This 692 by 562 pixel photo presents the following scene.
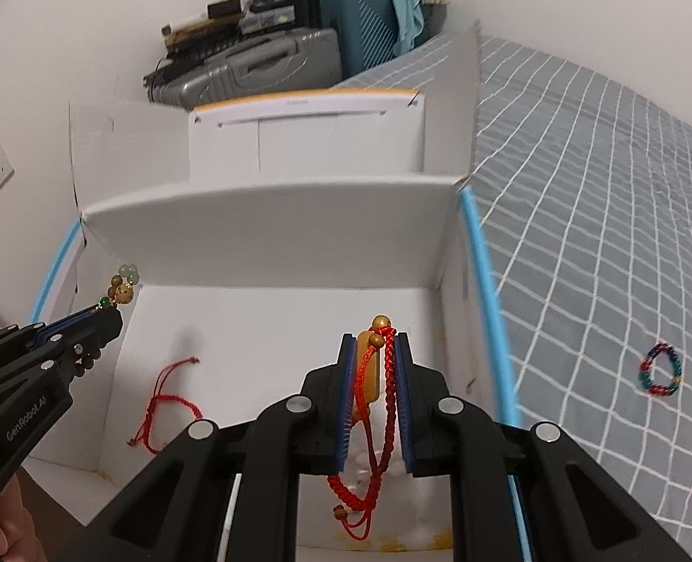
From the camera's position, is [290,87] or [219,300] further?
[290,87]

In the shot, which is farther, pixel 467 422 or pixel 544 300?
pixel 544 300

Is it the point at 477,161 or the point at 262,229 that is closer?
the point at 262,229

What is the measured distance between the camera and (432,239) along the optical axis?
225mm

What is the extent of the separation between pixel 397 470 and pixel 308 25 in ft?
3.104

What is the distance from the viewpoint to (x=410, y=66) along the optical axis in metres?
0.679

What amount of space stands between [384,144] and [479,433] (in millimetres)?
389

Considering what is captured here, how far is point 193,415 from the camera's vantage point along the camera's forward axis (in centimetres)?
23.0

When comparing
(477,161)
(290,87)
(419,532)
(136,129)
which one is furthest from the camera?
(290,87)

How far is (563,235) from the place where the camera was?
31.2cm

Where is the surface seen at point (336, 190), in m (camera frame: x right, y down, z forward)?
(-0.007, -0.057, 0.196)

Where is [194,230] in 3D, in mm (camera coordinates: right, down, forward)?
(-123, -39, 234)

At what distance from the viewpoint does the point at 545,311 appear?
0.252 m

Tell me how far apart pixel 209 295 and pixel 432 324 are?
0.706 ft

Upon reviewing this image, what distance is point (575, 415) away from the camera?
0.626ft

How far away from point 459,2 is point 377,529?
130.5 cm

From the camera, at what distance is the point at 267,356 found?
0.844ft

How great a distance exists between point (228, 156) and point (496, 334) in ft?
1.370

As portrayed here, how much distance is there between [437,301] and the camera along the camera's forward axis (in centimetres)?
26.8

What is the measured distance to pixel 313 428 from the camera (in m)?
0.073

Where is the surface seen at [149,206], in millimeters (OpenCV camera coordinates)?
(-157, -56, 212)

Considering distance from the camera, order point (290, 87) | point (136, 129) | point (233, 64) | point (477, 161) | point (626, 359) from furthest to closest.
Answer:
1. point (290, 87)
2. point (233, 64)
3. point (477, 161)
4. point (136, 129)
5. point (626, 359)

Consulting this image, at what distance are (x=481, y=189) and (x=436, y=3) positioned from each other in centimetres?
82.4
